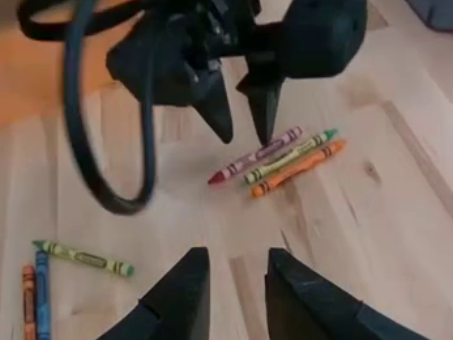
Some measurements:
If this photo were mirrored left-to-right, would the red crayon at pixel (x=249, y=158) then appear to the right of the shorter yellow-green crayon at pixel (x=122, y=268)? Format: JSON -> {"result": "no"}
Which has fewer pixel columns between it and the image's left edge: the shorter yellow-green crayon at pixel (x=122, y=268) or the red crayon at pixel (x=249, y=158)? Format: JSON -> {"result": "the shorter yellow-green crayon"}
